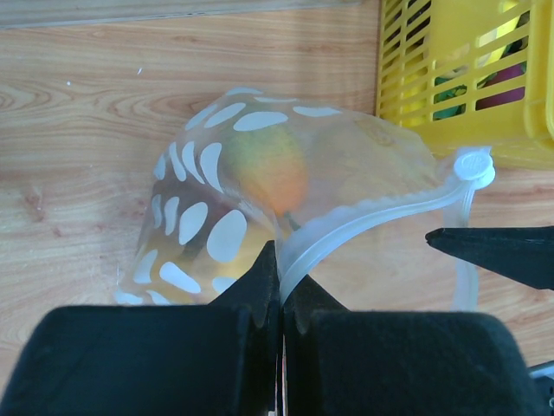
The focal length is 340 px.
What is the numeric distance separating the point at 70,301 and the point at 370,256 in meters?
0.321

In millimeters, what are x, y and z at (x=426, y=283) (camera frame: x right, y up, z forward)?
(186, -94, 434)

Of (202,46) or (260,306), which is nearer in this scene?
(260,306)

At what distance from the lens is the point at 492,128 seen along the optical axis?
0.217 meters

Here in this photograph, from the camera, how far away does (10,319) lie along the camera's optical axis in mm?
302

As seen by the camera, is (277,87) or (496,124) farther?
(277,87)

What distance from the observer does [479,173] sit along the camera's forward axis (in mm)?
145

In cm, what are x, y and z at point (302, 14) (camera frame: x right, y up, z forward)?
(2.3, 22.0, 37.6)

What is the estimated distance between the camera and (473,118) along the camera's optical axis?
0.770 feet

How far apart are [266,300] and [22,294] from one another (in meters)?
0.324

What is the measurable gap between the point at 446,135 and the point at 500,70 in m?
0.062

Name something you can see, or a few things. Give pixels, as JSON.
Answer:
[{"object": "zipper", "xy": [363, 221]}, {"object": "bag", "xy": [346, 165]}, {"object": "mango", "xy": [277, 169]}]

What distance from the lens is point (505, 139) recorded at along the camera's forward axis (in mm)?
209

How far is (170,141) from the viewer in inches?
13.34

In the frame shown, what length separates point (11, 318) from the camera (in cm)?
30.3

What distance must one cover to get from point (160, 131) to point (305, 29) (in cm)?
19.7

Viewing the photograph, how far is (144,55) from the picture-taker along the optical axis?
0.330 m

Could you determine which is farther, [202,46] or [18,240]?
[202,46]
